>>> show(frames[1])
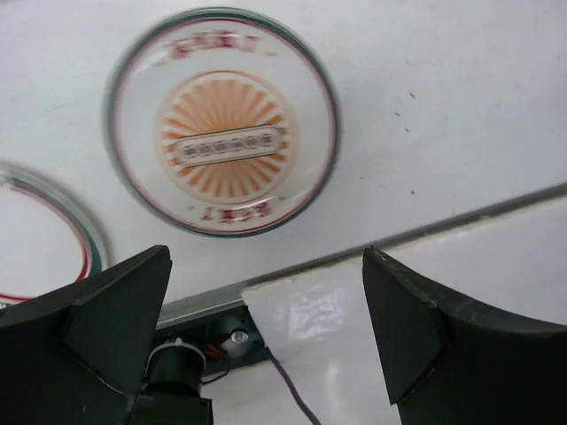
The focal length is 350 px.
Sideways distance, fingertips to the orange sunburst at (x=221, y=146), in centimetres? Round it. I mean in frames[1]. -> Left 4 centimeters
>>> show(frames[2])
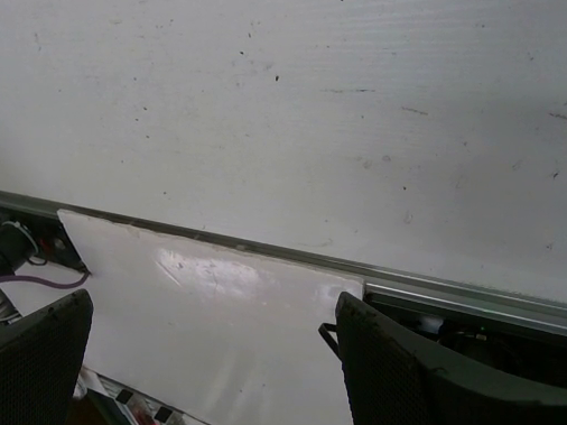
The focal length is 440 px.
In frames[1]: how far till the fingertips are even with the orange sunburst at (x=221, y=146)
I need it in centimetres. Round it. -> About 15 centimeters
